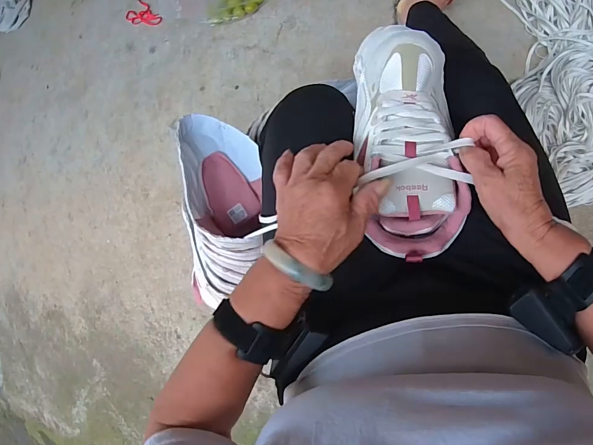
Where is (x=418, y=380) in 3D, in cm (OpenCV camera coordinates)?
(7.9, 10.3, 22.0)

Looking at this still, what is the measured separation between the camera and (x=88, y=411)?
45.71 inches

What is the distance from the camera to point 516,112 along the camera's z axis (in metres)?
0.378

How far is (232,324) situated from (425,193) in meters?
0.210

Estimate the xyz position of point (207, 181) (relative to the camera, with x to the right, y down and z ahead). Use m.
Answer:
(-0.143, -0.067, 0.589)

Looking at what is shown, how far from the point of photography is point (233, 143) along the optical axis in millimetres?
606

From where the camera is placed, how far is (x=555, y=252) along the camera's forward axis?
0.782 ft

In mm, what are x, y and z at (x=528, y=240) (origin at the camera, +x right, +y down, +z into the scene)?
(182, 9, 255)

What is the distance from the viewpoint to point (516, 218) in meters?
0.258

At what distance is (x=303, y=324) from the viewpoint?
1.053 feet

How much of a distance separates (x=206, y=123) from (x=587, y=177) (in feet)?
2.345

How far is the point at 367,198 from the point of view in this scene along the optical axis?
314 millimetres

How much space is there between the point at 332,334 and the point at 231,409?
0.376ft

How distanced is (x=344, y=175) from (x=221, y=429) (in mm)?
242

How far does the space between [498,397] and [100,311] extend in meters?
1.159

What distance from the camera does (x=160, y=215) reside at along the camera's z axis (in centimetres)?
93.4

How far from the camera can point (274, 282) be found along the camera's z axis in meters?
0.292
